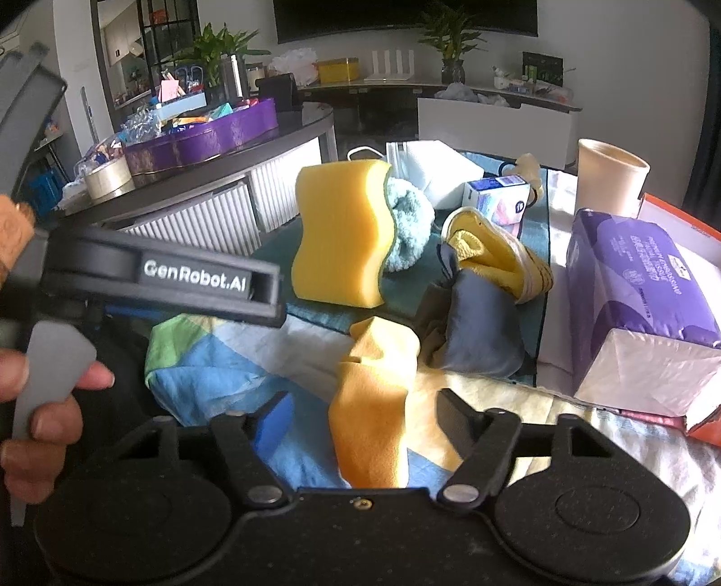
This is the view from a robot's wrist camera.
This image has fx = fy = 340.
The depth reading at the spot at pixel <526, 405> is 17.9 cm.
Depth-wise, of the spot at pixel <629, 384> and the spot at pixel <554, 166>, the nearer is the spot at pixel <629, 384>.
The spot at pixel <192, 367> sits 20.7 cm from the camera.
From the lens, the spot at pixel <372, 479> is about 13.8 cm away.
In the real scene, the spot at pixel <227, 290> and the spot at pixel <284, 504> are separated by 6.8 cm, point to point.
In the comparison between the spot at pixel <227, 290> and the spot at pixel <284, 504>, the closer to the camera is the spot at pixel <284, 504>.
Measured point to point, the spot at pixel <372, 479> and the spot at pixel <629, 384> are 15.2 cm apart.
